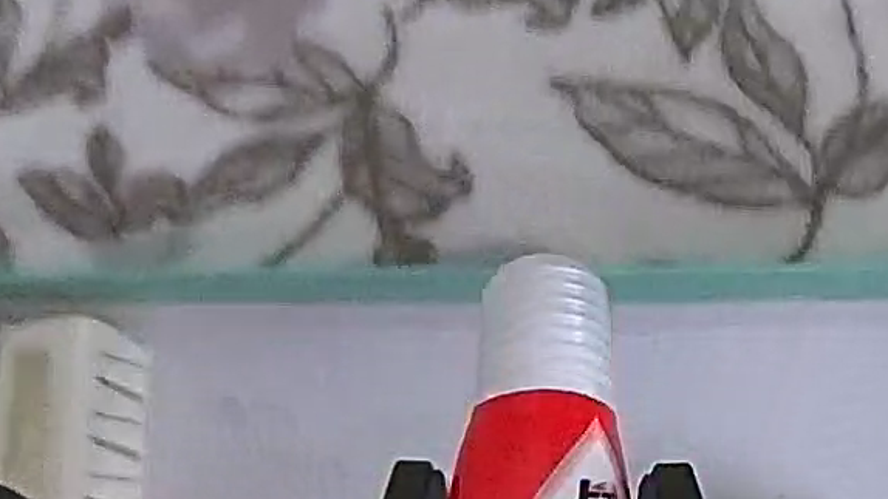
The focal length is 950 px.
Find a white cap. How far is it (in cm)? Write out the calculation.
Pixel: (548, 337)
Endpoints: (481, 330), (611, 330)
Span in the image = 611 - 481 = 130 px
True span ≈ 1.8 cm
Depth = focal length × true span / span in the image = 950 × 1.8 / 130 = 13.2 cm
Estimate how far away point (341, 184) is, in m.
0.218
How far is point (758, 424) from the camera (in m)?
0.187
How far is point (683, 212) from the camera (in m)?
0.206
